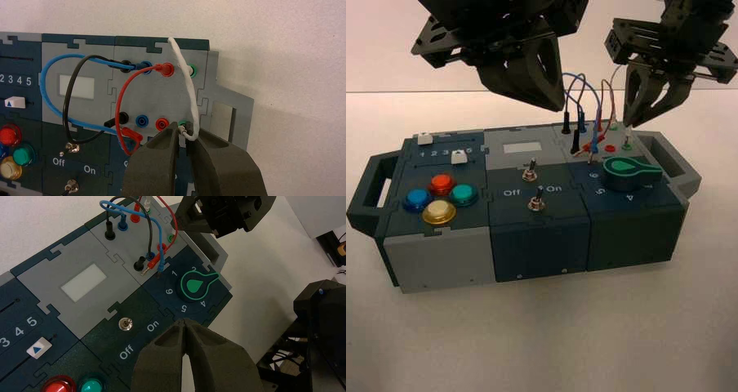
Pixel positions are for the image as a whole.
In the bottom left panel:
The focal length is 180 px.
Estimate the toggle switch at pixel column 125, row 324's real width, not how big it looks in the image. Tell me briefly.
The real width of the toggle switch at pixel column 125, row 324 is roughly 1.7 centimeters.
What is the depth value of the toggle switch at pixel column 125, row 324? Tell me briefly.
The toggle switch at pixel column 125, row 324 lies at roughly 22.3 centimeters from the camera.
